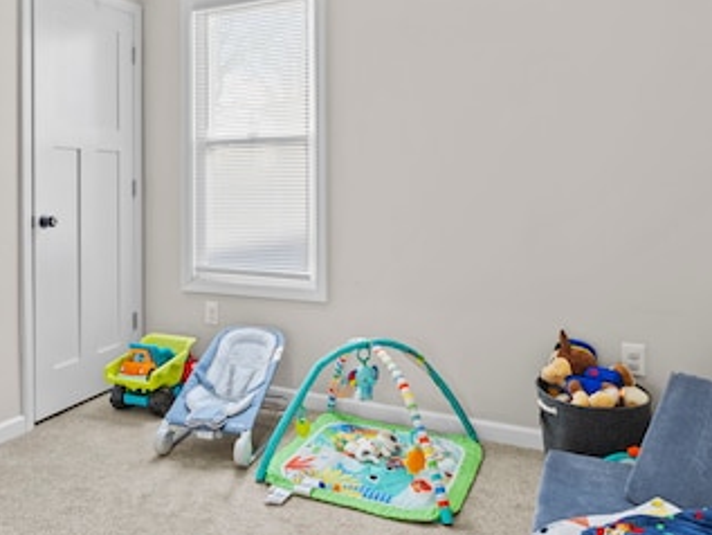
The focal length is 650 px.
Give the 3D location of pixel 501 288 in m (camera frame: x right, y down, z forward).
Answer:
(0.60, 0.07, 2.95)

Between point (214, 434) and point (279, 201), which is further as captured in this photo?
point (279, 201)

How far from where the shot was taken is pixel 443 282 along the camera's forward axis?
9.94ft

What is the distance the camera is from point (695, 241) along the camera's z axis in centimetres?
269

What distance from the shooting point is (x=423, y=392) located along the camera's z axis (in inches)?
123

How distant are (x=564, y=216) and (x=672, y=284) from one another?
1.49ft

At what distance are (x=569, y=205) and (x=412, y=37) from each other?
99 cm

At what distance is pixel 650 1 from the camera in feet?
8.54

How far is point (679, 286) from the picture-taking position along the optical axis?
2727 mm

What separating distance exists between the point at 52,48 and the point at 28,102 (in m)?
0.31

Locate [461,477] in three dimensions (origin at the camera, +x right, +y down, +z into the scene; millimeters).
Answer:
(368, 760, 2626)

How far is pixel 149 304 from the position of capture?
3610mm

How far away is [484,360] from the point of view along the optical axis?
300 centimetres

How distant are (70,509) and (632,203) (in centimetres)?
239

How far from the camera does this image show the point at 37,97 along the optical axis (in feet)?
9.04

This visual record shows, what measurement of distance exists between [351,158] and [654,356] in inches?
58.1

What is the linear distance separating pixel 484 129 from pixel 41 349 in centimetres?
225

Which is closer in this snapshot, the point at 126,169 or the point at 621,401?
the point at 621,401

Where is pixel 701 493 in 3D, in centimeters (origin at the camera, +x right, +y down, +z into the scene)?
(80, 52, 177)

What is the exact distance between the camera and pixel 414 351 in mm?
2792
